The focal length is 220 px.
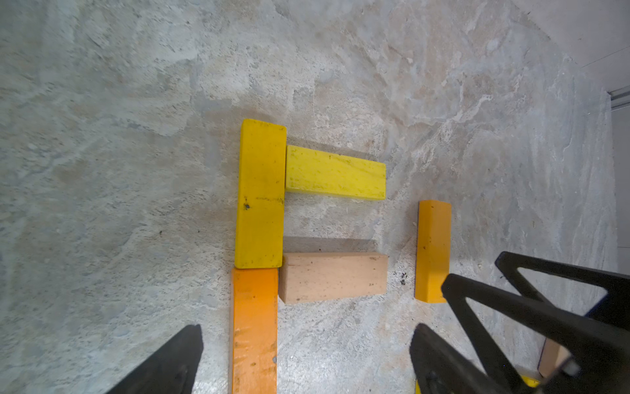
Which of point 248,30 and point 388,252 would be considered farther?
point 388,252

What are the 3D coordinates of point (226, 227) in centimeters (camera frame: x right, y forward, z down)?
(-5.2, 14.5, 1.2)

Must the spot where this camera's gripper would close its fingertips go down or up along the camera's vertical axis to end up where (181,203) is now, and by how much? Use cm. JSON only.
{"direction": "up", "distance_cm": 5.2}

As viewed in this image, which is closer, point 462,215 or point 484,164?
point 462,215

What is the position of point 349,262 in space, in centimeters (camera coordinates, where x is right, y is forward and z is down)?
(3.2, 16.2, 3.8)

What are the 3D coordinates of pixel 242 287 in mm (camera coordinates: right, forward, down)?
(-38, 134, 46)

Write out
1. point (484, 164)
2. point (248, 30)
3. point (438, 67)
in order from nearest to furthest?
point (248, 30)
point (438, 67)
point (484, 164)

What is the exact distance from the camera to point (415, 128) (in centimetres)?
21.8

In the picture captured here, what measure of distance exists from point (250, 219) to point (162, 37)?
0.384 ft

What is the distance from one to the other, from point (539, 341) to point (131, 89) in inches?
19.98

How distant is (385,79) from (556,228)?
0.356 meters

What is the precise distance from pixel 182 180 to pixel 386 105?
7.11 inches

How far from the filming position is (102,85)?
121 mm

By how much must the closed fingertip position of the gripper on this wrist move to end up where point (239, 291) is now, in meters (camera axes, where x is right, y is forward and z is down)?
(-0.040, 0.038, -0.003)

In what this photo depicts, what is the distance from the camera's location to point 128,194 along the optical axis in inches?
4.88

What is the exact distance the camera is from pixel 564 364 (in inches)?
4.77

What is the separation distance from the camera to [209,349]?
138 millimetres

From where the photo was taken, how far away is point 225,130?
0.146 m

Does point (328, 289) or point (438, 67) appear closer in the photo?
point (328, 289)

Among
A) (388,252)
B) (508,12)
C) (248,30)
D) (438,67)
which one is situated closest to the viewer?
(248,30)

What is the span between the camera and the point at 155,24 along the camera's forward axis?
133mm

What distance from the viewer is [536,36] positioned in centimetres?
33.1

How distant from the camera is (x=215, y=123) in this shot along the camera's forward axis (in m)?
0.144

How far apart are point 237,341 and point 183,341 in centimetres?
6.0

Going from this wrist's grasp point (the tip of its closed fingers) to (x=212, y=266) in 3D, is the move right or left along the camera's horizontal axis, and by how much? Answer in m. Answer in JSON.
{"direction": "left", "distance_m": 0.059}

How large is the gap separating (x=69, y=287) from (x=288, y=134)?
0.149 metres

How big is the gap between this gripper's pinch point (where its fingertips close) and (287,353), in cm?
7.9
